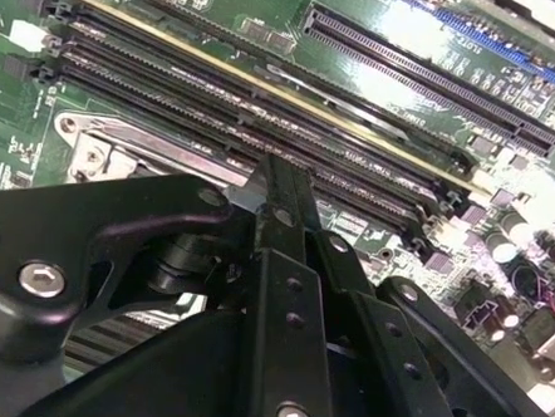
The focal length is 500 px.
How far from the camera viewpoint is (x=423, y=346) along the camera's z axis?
113mm

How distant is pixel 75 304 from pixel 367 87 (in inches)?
4.85

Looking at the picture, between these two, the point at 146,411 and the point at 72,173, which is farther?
the point at 72,173

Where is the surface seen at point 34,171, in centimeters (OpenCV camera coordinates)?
(-9.1, -1.4, 18.0)

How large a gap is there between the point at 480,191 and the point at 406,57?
1.79 inches

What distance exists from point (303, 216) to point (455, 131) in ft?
0.23

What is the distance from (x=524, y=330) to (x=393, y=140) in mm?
103

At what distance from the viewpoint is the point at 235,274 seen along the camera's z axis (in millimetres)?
114

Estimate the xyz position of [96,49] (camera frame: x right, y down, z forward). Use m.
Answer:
(-0.058, -0.051, 0.156)

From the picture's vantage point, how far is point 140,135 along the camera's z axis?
0.564 feet

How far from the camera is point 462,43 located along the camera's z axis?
0.16 metres

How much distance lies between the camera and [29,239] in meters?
0.08

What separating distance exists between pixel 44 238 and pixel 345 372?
0.06 m

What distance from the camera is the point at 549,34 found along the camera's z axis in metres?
0.09

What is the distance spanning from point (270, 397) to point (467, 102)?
127 millimetres

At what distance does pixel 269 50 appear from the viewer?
16.0 cm

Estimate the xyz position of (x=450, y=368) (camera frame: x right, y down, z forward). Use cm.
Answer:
(3.7, 3.4, 10.8)

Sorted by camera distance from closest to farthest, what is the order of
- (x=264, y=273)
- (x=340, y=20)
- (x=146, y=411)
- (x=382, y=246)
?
(x=146, y=411) < (x=264, y=273) < (x=340, y=20) < (x=382, y=246)

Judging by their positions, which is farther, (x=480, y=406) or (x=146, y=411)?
(x=480, y=406)

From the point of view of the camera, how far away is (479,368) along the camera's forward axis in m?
0.11

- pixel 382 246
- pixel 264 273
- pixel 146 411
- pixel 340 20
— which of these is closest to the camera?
pixel 146 411

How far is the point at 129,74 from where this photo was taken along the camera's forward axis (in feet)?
0.53

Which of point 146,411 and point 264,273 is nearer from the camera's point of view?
point 146,411
